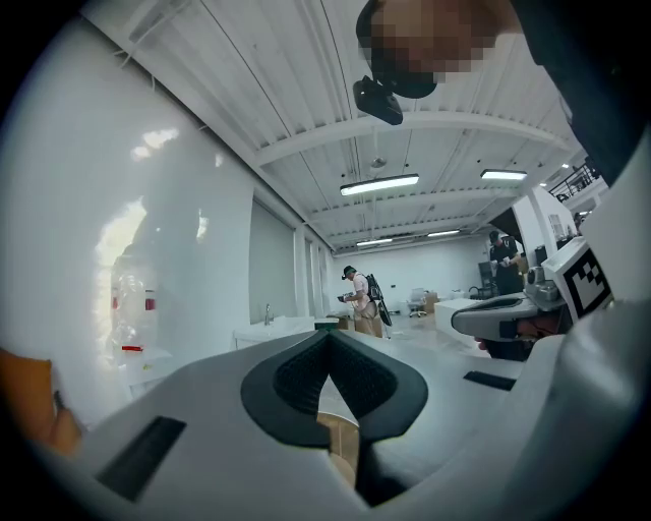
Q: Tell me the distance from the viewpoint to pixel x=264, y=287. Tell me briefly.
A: 2.11 m from the camera.
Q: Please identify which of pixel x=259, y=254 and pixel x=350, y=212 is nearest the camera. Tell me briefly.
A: Pixel x=259, y=254.
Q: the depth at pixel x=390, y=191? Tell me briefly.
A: It's 2.79 m away.
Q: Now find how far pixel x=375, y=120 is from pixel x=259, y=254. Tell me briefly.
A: Approximately 2.21 m.
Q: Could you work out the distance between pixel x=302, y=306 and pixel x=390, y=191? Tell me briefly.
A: About 2.95 m apart.
